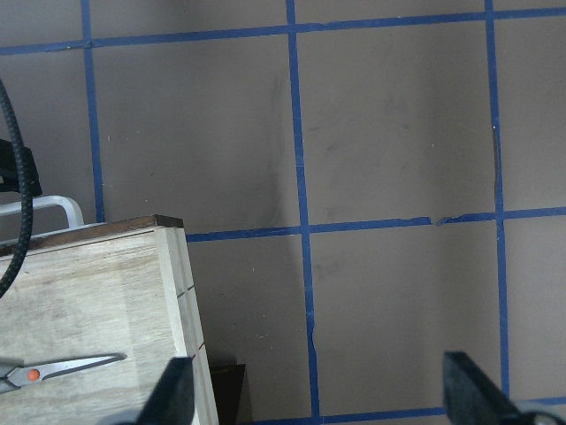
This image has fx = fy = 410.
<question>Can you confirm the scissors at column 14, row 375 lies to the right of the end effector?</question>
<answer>no</answer>
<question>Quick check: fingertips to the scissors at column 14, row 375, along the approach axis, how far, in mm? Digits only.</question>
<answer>193</answer>
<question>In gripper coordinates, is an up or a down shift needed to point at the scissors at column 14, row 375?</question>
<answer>down</answer>
